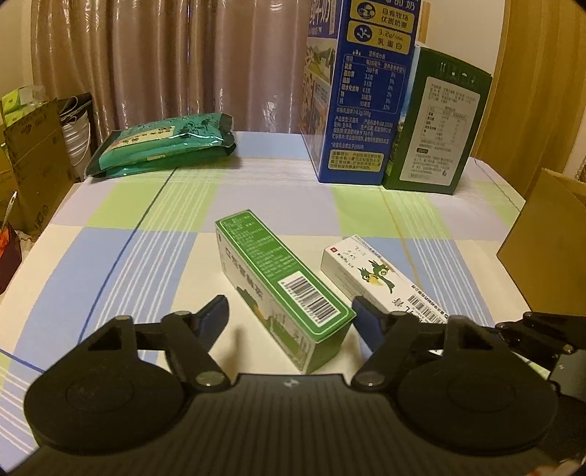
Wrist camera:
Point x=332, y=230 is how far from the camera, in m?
Approx. 0.28 m.
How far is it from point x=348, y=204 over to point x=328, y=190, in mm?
Approx. 35 mm.
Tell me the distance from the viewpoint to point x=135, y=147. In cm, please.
Approx. 32 cm.
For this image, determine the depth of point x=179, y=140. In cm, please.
Approx. 33 cm.
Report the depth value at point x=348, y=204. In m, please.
Approx. 0.32 m.
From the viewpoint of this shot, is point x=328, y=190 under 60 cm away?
Yes.
